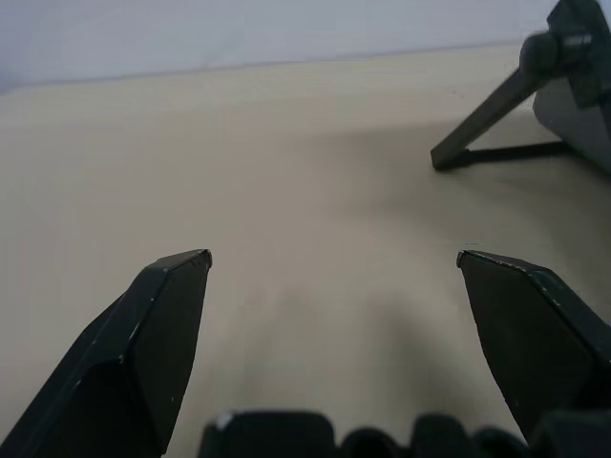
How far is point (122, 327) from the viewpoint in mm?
62

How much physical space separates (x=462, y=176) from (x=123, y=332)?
0.200 metres

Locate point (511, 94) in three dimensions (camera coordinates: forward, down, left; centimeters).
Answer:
(14.3, -5.2, -7.9)

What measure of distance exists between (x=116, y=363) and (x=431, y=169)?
0.667 ft

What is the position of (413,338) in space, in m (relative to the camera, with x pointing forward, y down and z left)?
(0.117, 0.034, -0.034)

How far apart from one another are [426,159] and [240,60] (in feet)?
1.176

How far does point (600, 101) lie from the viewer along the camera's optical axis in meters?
0.100

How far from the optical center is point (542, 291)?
0.230 ft

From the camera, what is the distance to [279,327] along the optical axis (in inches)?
4.74

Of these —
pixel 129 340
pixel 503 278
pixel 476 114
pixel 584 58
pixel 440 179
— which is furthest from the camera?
pixel 440 179

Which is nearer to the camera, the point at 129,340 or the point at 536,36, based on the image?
the point at 129,340

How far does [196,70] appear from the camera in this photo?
1.644 feet

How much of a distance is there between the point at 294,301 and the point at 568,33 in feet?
0.376

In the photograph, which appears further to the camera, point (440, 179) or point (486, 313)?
point (440, 179)

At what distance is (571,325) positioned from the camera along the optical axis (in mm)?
63

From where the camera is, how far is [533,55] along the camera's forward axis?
0.112 metres

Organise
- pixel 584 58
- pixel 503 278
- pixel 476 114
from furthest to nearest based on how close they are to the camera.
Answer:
pixel 476 114, pixel 584 58, pixel 503 278

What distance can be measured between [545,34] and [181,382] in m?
0.134

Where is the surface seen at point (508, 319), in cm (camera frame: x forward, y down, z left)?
(7.9, 1.9, -4.3)

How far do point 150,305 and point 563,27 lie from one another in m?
0.129

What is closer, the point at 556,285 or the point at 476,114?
the point at 556,285

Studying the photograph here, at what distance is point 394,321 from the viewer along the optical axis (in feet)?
0.404

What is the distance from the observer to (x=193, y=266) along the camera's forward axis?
0.290ft
